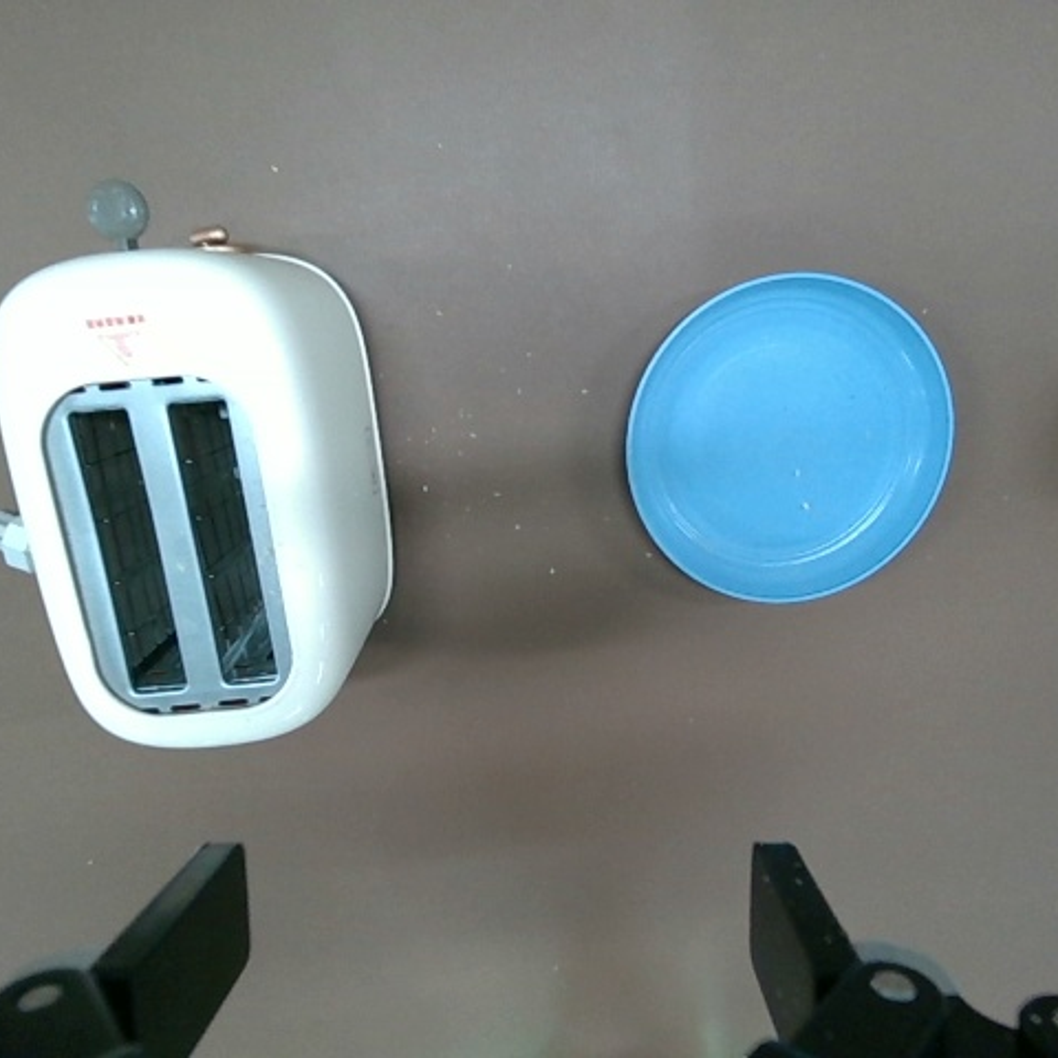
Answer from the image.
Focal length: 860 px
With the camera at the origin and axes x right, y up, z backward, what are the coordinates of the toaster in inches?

(-6.3, 0.2, -15.0)

